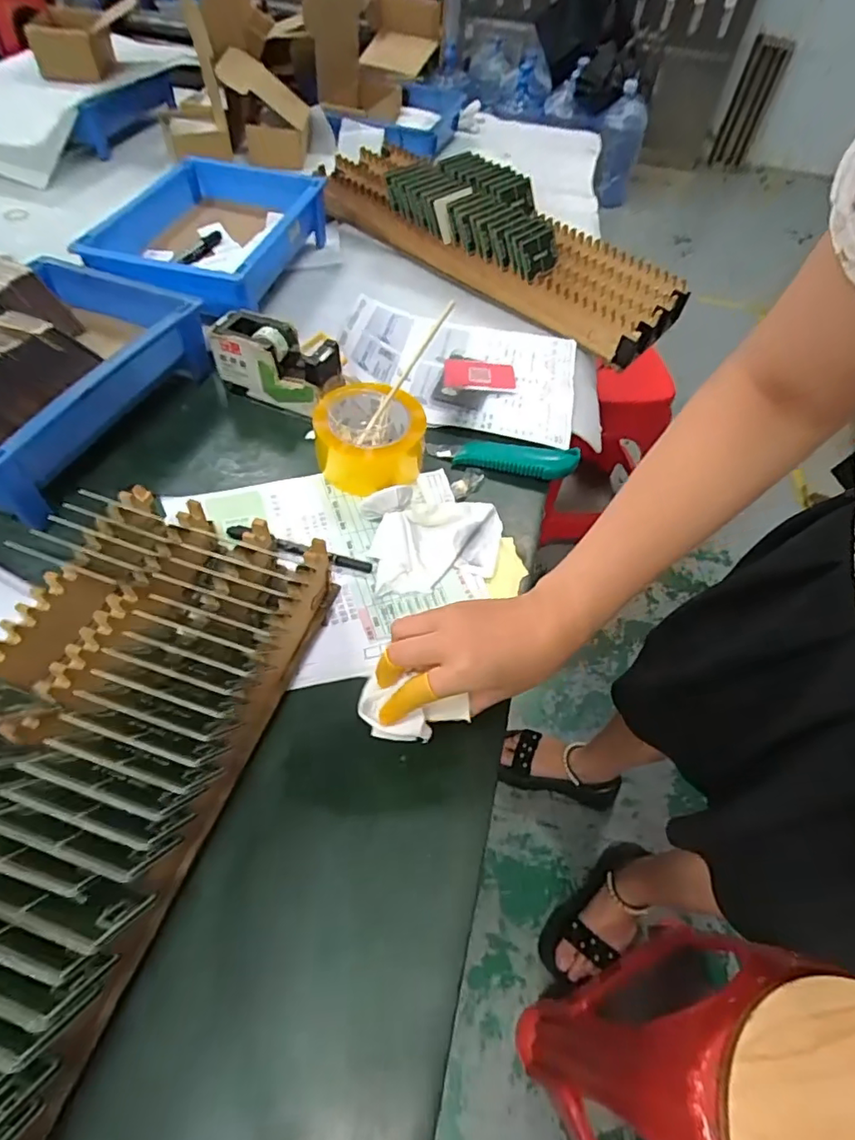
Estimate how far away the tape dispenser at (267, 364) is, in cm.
61.5
